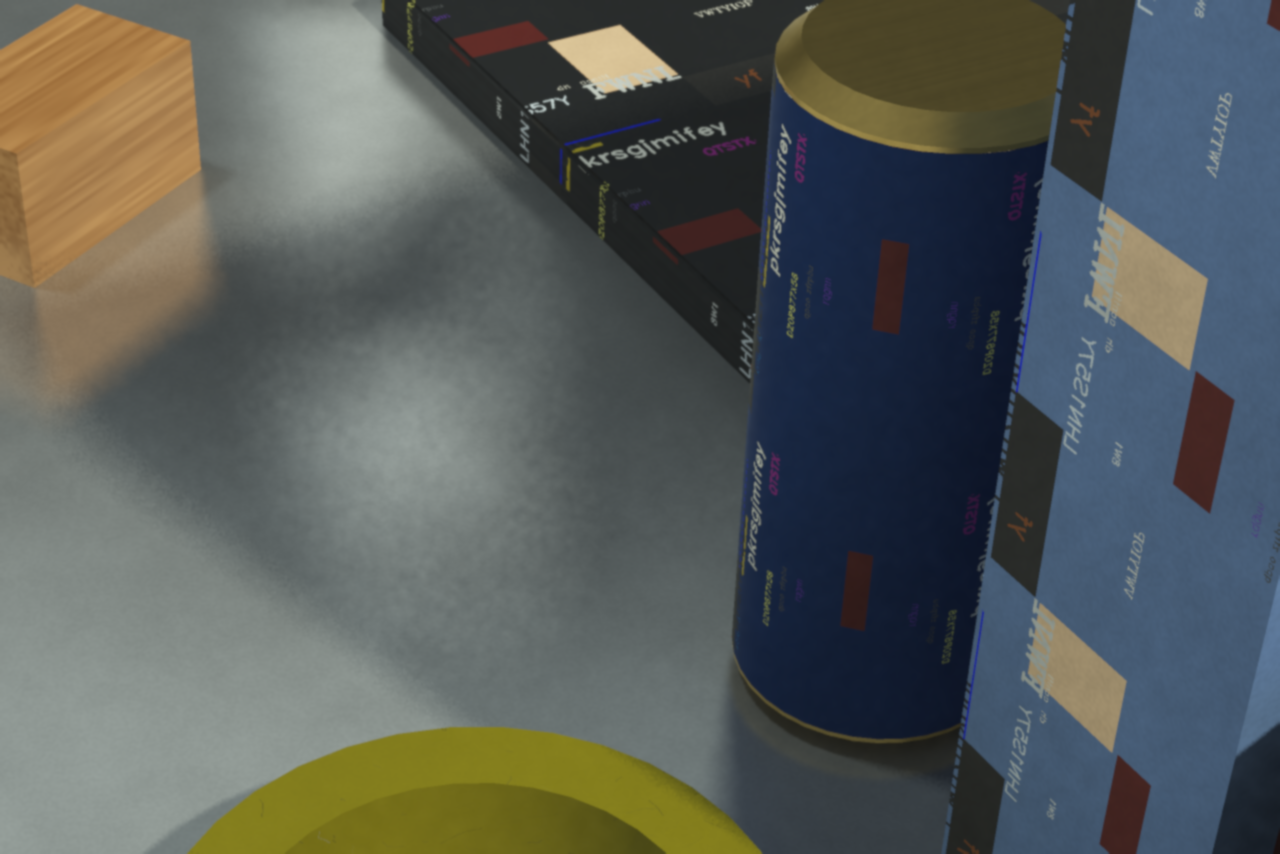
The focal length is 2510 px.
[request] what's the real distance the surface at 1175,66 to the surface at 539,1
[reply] 388mm
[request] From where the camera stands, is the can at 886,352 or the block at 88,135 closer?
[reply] the can
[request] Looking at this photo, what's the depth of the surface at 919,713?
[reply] 458mm
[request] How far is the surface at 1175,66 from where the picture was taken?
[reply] 296mm
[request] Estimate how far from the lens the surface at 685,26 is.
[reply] 658mm
